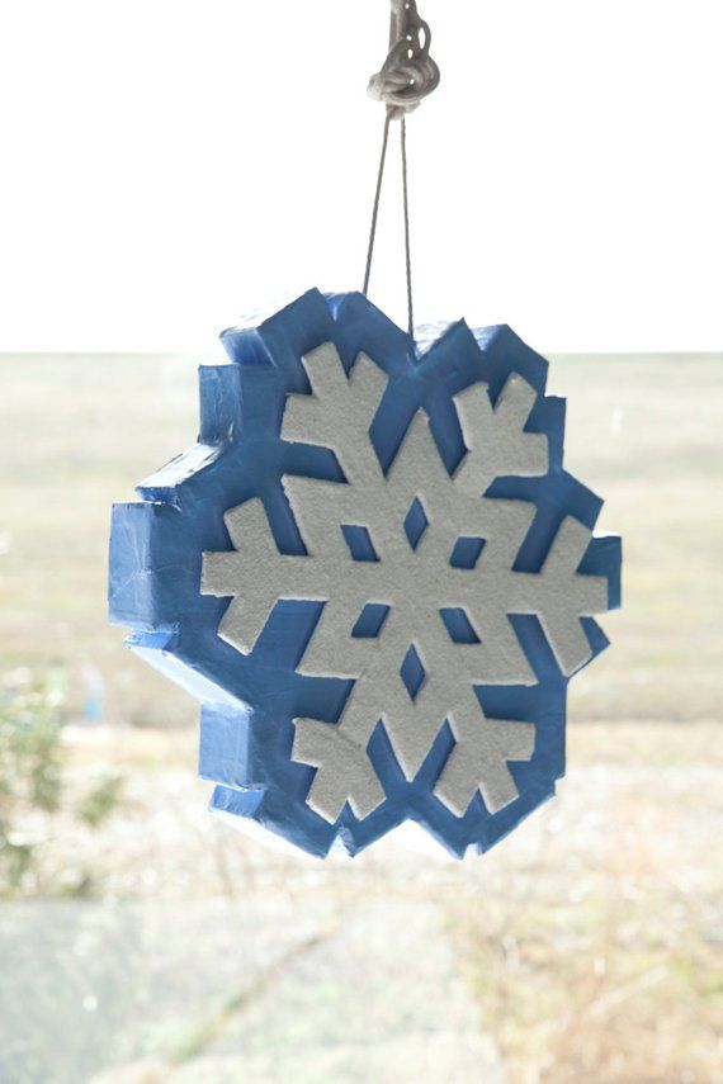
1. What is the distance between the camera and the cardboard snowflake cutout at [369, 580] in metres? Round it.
1.4
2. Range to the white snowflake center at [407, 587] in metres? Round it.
1.4
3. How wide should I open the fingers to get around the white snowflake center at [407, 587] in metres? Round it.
0.3
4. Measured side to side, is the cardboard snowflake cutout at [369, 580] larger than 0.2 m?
yes
